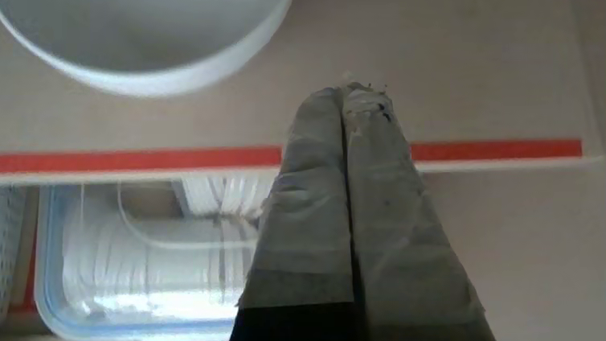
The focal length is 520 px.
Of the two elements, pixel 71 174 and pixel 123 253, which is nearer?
pixel 71 174

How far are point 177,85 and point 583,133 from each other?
180 mm

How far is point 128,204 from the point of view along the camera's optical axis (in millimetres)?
435

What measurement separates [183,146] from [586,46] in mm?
186

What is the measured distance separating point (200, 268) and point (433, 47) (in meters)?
0.262

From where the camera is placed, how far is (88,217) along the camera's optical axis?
424mm

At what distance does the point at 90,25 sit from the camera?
211 millimetres

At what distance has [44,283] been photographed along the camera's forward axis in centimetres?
39.7

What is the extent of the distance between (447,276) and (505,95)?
18.2 centimetres

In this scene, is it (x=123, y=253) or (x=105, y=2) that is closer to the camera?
(x=105, y=2)

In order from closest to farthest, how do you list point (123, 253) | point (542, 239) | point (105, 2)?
point (105, 2) < point (542, 239) < point (123, 253)

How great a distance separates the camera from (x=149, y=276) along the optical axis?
406 millimetres

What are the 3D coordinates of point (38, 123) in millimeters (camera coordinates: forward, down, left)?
(229, -21, 119)

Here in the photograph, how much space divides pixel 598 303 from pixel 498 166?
0.246 ft

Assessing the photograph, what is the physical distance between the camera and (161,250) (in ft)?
1.364

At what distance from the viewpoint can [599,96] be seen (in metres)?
0.222

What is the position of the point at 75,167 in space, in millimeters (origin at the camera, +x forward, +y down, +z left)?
(224, -1, 100)

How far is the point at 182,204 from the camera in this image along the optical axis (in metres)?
0.432

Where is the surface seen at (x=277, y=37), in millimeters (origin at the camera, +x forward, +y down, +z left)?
(243, -64, 13)

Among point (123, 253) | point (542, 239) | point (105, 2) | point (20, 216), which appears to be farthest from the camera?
point (20, 216)

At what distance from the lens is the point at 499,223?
331 mm

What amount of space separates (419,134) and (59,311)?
313 millimetres

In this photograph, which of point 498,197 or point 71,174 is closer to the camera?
point 71,174
